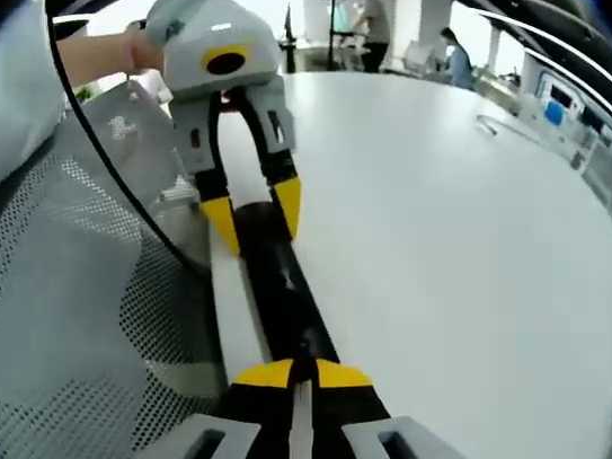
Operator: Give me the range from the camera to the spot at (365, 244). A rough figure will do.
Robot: The spot at (365, 244) sits 20cm from the camera.
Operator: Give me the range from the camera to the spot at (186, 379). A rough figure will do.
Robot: The spot at (186, 379) sits 12cm from the camera.
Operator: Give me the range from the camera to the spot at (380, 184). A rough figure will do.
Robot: The spot at (380, 184) sits 25cm from the camera.
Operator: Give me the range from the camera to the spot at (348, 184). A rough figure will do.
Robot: The spot at (348, 184) sits 25cm from the camera.
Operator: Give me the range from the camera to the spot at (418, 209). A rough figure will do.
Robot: The spot at (418, 209) sits 23cm from the camera.
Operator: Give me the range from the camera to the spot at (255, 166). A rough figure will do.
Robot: The spot at (255, 166) sits 27cm from the camera.
